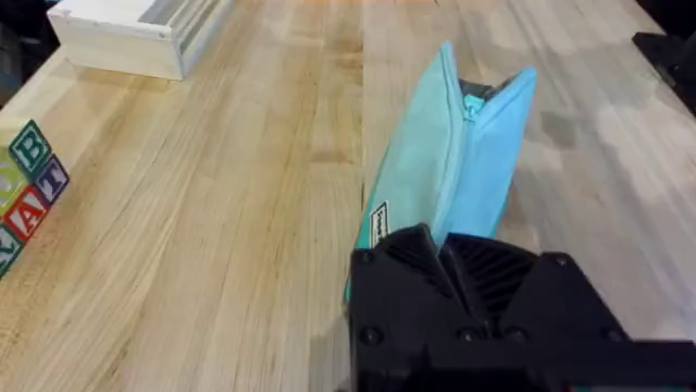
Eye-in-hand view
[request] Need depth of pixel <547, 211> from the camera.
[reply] 334 millimeters
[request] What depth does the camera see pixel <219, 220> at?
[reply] 297 millimeters
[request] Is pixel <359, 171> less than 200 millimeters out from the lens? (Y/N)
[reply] N
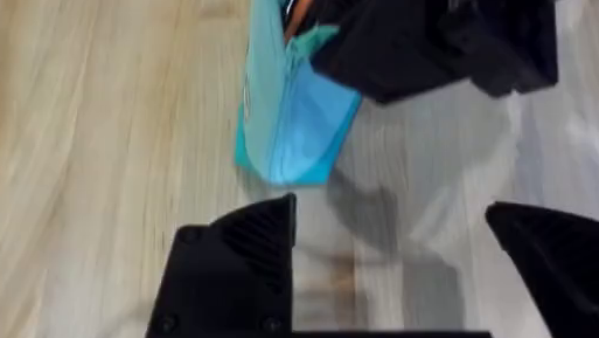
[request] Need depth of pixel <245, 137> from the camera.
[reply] 319 millimeters
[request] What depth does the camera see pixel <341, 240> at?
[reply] 326 millimeters
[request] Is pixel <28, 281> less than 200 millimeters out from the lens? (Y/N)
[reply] N
